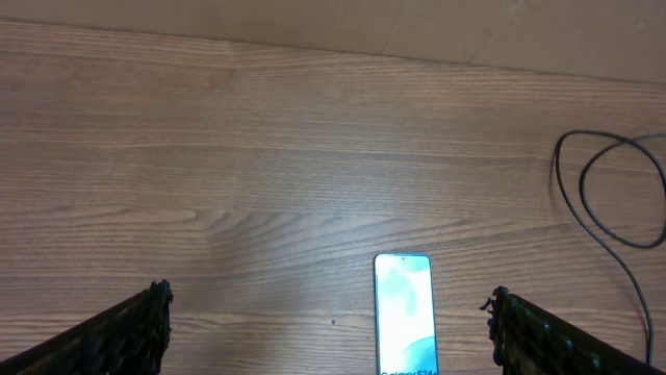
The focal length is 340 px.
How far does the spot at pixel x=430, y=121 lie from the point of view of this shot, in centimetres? 51.1 centimetres
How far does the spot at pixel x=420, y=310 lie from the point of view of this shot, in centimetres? 42.8 centimetres
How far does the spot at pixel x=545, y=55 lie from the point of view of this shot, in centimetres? 53.2 centimetres
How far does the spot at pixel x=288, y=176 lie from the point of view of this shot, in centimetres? 45.8 centimetres
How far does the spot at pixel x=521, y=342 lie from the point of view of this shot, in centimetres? 8.4 centimetres
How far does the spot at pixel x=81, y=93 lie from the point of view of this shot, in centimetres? 44.7 centimetres
